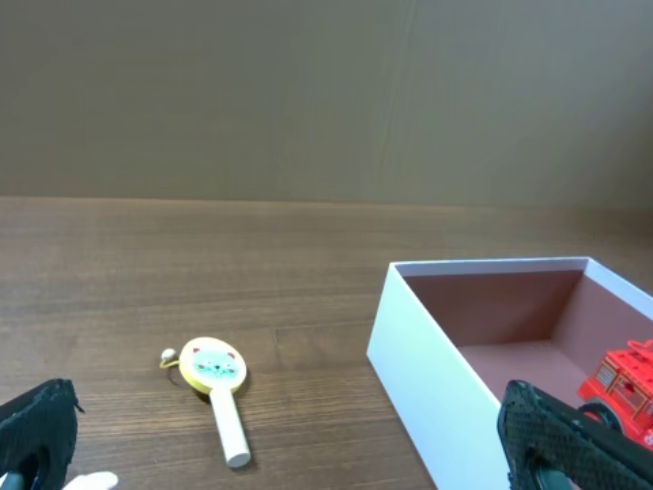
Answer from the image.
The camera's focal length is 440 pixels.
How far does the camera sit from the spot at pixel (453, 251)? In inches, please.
22.4
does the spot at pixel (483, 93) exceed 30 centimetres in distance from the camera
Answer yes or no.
yes
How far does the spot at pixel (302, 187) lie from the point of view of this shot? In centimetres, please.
62.4
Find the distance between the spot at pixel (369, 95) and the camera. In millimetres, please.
583
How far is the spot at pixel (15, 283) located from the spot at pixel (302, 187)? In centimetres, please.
36.9
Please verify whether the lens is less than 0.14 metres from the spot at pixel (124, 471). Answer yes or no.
no
